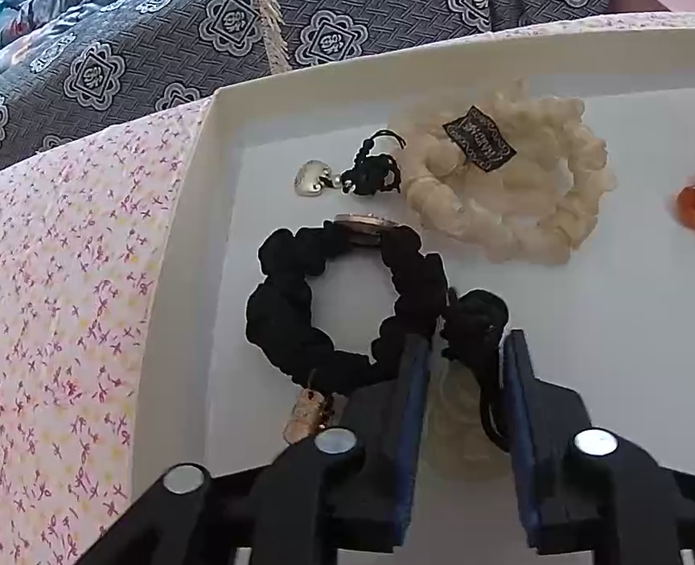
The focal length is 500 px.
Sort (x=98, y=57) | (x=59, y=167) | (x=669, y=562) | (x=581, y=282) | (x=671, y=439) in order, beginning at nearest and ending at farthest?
(x=669, y=562) < (x=671, y=439) < (x=581, y=282) < (x=59, y=167) < (x=98, y=57)

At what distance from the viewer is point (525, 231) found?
148mm

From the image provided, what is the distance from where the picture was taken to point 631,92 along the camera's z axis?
17.8cm

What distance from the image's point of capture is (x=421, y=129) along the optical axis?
17.0cm

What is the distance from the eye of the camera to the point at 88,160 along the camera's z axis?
259 mm

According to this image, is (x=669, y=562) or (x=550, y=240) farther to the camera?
(x=550, y=240)

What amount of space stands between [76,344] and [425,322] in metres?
0.149

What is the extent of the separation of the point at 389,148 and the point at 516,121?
0.150 feet

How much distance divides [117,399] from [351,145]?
0.138m

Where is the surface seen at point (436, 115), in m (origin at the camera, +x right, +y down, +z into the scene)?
(0.032, -0.061, 0.174)

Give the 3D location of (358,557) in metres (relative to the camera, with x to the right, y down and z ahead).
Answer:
(-0.001, 0.076, 0.123)

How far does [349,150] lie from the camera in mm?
199

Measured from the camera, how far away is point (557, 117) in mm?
151

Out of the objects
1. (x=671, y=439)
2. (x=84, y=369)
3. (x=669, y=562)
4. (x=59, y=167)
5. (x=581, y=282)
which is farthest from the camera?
(x=59, y=167)

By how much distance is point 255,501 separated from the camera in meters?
0.071

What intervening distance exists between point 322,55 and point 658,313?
46.8 cm

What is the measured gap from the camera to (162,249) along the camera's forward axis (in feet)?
0.493

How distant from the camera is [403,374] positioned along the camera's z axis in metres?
0.101

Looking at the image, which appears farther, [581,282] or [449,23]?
[449,23]

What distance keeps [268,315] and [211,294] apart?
0.039 m

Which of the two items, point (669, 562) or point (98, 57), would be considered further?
point (98, 57)

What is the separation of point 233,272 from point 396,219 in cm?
6.4

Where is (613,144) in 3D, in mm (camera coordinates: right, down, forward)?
(102, -53, 168)
